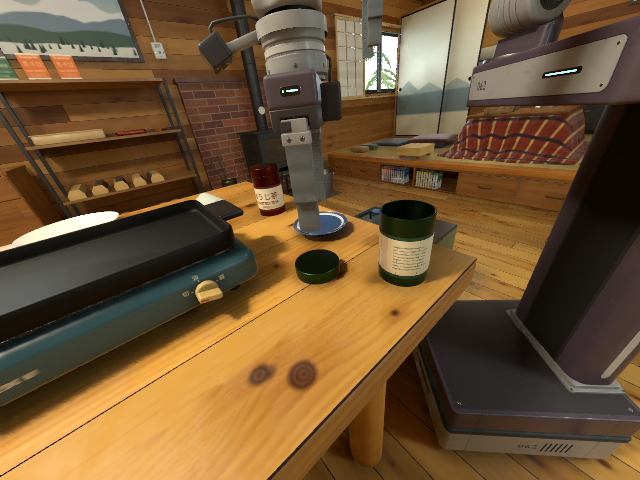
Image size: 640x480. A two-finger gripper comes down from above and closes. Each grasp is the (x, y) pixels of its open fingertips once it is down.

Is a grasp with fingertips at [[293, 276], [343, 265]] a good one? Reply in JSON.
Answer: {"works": true}

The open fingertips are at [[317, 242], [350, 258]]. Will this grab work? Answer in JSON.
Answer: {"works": false, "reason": "misses"}

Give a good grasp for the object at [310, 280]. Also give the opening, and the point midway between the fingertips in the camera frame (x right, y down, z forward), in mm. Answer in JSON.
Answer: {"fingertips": [[291, 272], [344, 265]], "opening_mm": 90, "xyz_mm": [-3, 48, 381]}

